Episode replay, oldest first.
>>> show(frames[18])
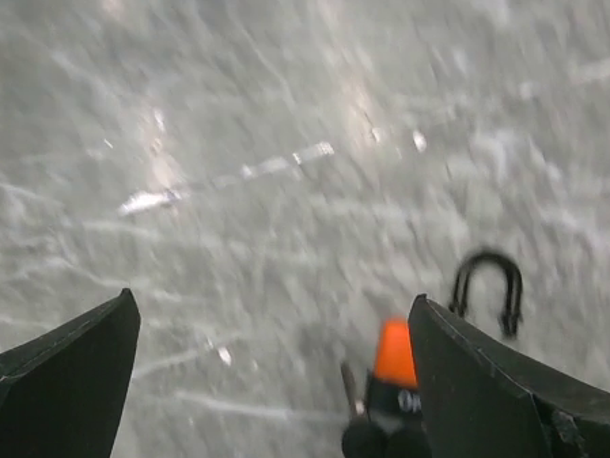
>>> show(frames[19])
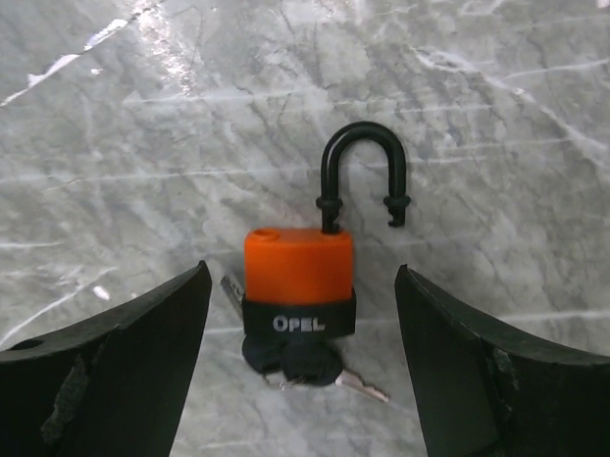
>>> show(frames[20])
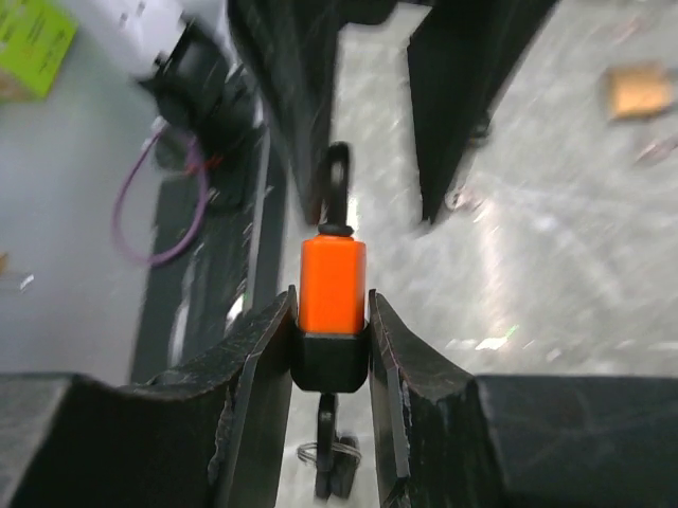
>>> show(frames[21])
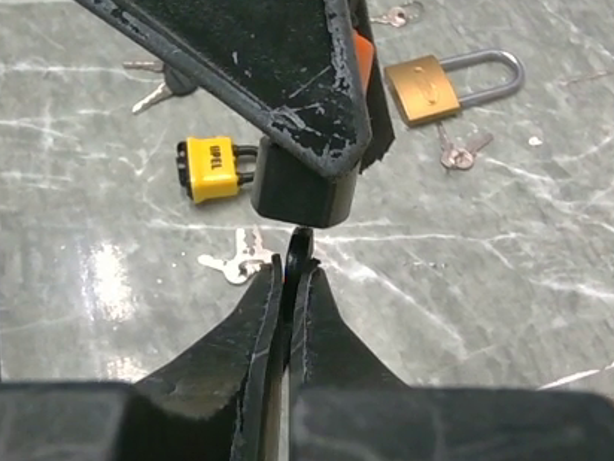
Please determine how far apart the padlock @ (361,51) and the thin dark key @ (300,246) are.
4.9 cm
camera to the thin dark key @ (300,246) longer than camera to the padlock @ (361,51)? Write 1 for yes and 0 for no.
1
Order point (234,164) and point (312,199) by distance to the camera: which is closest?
point (312,199)
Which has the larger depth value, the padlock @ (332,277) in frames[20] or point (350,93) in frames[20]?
point (350,93) in frames[20]
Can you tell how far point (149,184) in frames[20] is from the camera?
51.3 cm
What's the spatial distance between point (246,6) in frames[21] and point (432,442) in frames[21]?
9.8 cm
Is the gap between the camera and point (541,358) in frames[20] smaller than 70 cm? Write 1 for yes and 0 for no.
1
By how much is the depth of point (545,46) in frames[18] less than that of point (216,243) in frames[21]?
18.3 cm
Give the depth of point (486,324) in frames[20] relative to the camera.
37.3 cm
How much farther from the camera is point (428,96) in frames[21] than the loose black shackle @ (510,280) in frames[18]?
21.6 cm
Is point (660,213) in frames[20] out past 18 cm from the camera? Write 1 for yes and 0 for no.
1
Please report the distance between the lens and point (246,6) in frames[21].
11.1 cm
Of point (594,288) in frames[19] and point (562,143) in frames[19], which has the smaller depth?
point (562,143) in frames[19]
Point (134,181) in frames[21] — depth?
46.3 cm
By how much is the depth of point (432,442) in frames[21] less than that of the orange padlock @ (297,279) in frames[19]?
11.5 cm
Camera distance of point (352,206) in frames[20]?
44.5 cm
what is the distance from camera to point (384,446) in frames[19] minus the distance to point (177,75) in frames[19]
6.6 cm
